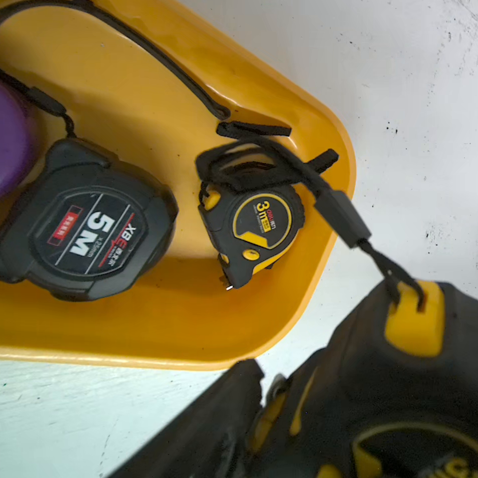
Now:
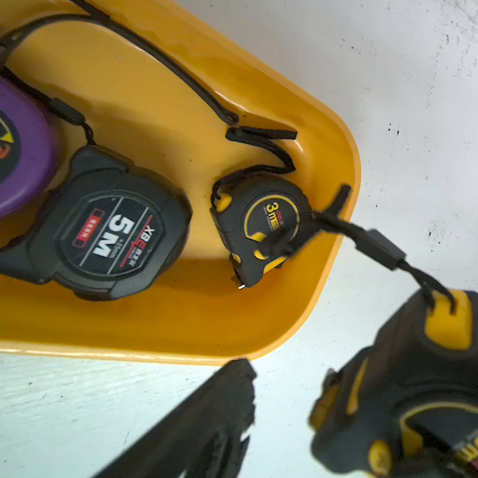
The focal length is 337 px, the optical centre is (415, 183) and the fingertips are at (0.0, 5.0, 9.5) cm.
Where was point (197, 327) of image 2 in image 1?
[182, 329]
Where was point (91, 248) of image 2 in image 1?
[68, 246]
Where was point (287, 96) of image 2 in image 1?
[280, 91]
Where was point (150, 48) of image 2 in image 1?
[137, 37]
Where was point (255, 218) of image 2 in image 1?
[244, 217]
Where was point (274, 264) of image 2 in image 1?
[264, 265]
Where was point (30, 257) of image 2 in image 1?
[2, 254]
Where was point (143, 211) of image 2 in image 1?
[125, 208]
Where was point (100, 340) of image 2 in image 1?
[76, 343]
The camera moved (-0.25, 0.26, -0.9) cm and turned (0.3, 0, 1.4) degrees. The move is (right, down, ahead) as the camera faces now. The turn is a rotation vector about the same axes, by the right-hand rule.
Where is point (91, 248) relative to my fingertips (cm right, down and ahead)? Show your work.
Match in image 1: (68, 246)
Lens distortion: small
Without the rotation = (68, 246) rotated by (-0.3, 0, -1.4) degrees = (69, 256)
Shift in x = 69 - 91 = -22 px
Pixels from centre = 69 - 415 = -346 px
Depth = (focal length * move right - pixels from centre * move ahead) / shift = (337 * (-0.25) - (-346) * (-0.9)) / (-22) = (-84.25 - 311.4) / (-22) = -395.65 / (-22) = 18.0 cm
Right of the camera ~ -17.3 cm
Down from the camera ~ 3.3 cm
Offset = (right, down, depth) - fingertips = (-17.3, 3.3, 18.0) - (0.0, 5.0, 9.5) = (-17.3, -1.7, 8.5) cm
Between the fingers? no
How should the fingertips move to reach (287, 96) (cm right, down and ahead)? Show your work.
Match in image 1: (280, 91)
Lens distortion: small
Without the rotation = (280, 91) rotated by (-0.3, 0, -1.4) degrees = (278, 96)
Shift in x = 278 - 287 = -9 px, too small to triangulate
Depth by eye ~ 22.4 cm
Right of the camera ~ -8.5 cm
Down from the camera ~ -5.4 cm
Offset = (right, down, depth) - fingertips = (-8.5, -5.4, 22.4) - (0.0, 5.0, 9.5) = (-8.5, -10.4, 12.9) cm
Between the fingers? no
